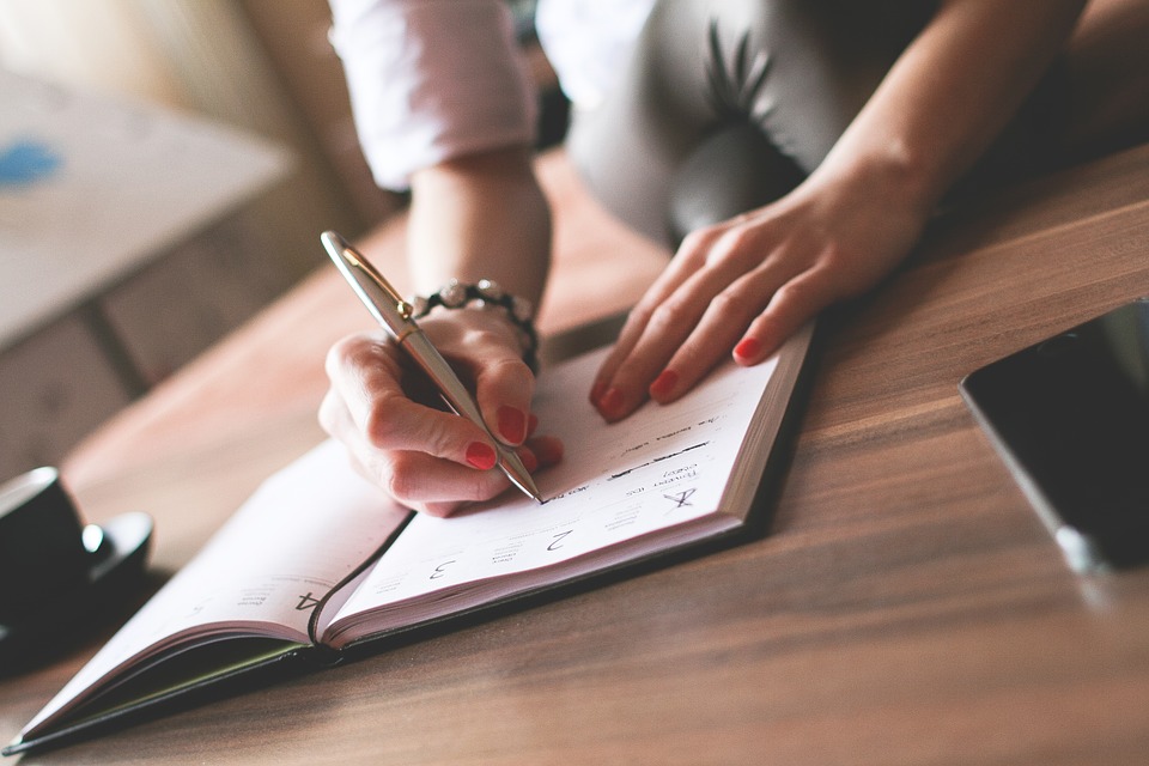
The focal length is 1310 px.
Question: The open notebook and the beaded bracelet located at (485, 299): which is further from the camera?
Answer: the beaded bracelet

Question: Could you estimate how far the pen located at (418, 346) is from the camera in m?
Answer: roughly 0.47 m

Question: Is point (754, 248) nearer to the camera than point (1094, 599), or the other way round?
Answer: point (1094, 599)

Question: Is point (795, 238) in excess of 0.27 m from the lens? Answer yes or no.
Answer: yes

Question: How far into the scene is point (92, 588), counting from the camera in m?
Answer: roughly 0.56 m

Question: what's the real distance the pen located at (418, 346) to the open notebook located at (424, 561)
(Unit: m)
Answer: roughly 0.08 m

Question: Q: distance between the beaded bracelet located at (485, 299) and point (1094, 599) in m?
Answer: roughly 0.31 m

